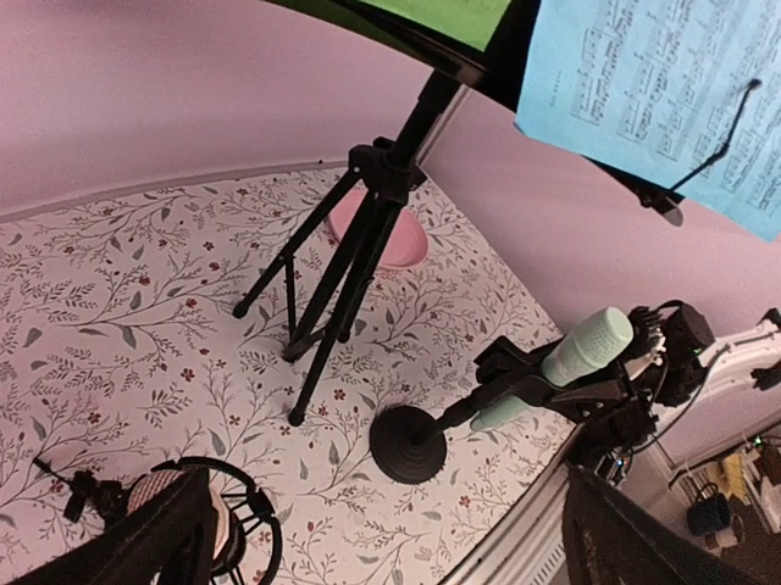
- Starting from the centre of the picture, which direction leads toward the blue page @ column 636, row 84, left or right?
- Right
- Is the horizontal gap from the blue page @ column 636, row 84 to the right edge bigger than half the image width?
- No
